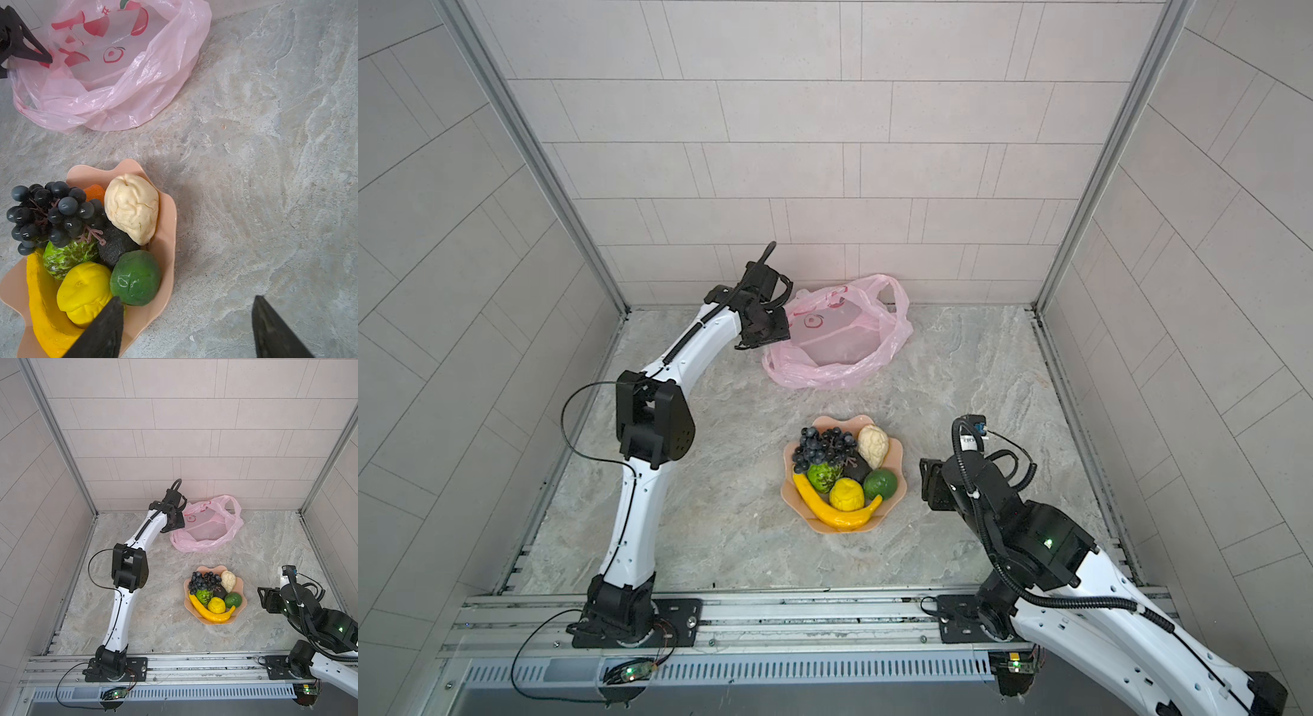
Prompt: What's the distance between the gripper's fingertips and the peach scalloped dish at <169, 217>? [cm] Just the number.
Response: 15.1

